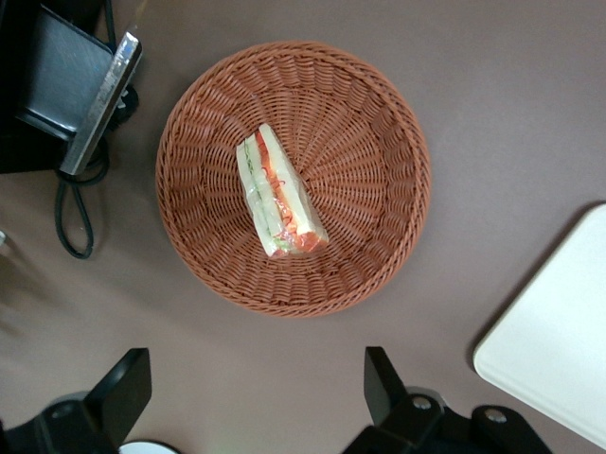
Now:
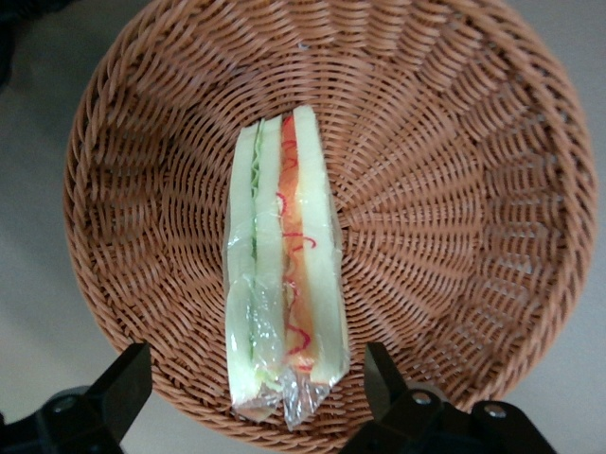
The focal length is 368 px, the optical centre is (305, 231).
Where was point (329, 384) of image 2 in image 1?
[306, 233]
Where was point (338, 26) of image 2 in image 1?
[267, 80]
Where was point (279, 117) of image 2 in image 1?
[253, 134]
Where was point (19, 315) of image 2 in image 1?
[144, 300]
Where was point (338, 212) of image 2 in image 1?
[300, 172]
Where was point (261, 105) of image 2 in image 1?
[243, 131]
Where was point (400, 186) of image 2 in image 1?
[327, 147]
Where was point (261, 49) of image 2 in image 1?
[234, 104]
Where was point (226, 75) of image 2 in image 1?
[220, 122]
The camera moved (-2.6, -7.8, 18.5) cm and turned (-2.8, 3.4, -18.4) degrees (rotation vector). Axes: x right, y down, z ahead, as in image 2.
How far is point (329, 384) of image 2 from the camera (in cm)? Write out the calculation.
In image 1: (306, 233)
Lens distortion: small
Without the rotation = (306, 233) rotated by (2.8, -3.4, 18.4) degrees = (287, 212)
Shift in y = 212 − 384 = -172 px
Pixels from centre = 212 − 231 = -19 px
Depth = (focal length × move down − pixels from centre × move ahead) / shift = (368 × (-7.8) − (-19) × 18.5) / (-172) = (-2870.4 − (-351.5)) / (-172) = -2518.9 / (-172) = 14.6 cm
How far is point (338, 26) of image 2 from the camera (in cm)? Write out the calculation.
In image 1: (267, 80)
Lens distortion: small
Without the rotation = (267, 80) rotated by (2.8, -3.4, 18.4) degrees = (298, 50)
Shift in x = 298 − 338 = -40 px
Pixels from centre = 298 − 305 = -7 px
Depth = (focal length × move right − pixels from centre × move ahead) / shift = (368 × (-2.6) − (-7) × 18.5) / (-40) = (-956.8 − (-129.5)) / (-40) = -827.3 / (-40) = 20.7 cm
